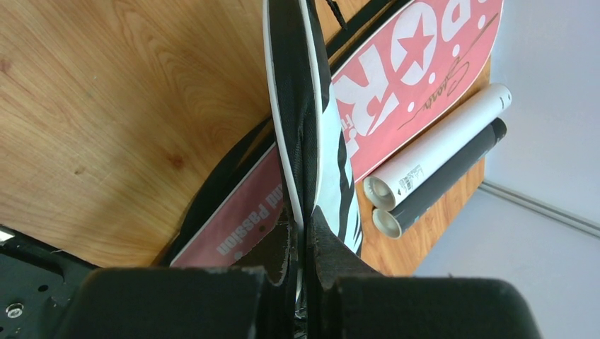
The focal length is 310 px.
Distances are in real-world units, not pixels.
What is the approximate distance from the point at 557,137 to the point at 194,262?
2.655ft

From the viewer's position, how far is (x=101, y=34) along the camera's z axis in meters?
0.211

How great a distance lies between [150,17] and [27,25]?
72mm

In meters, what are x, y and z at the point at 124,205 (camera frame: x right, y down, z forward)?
(-0.160, 0.030, 0.268)

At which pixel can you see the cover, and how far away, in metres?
[300,106], 0.121 metres

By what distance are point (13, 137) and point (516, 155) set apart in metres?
0.981

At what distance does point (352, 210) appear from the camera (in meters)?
0.193

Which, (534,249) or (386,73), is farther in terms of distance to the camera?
(534,249)

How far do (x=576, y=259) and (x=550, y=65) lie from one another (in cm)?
54.0

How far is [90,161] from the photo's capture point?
237 mm

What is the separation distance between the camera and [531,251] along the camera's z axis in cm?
84.9

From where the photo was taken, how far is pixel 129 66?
0.230 m

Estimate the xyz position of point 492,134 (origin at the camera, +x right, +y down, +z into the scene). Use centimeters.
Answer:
(40.5, -8.2, 65.8)

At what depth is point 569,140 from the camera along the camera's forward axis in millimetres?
680

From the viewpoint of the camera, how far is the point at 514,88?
0.676 meters

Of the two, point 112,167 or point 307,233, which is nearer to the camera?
point 307,233

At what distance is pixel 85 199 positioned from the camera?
0.806ft

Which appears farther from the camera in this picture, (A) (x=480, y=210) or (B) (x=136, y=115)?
(A) (x=480, y=210)
